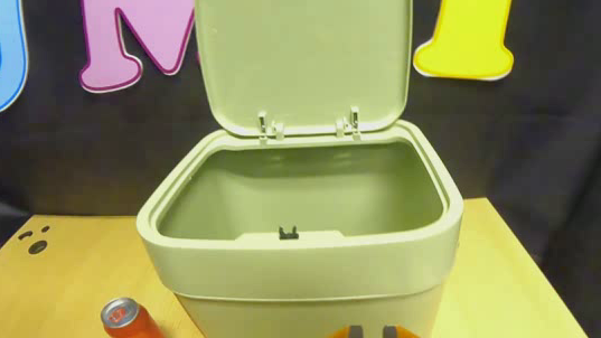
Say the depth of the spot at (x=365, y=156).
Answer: Depth: 35.6 cm.
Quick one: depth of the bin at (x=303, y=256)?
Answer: The depth is 17.6 cm.
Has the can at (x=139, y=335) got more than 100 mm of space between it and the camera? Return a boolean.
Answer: true
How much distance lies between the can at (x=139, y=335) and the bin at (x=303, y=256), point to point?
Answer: It's about 29.7 cm.
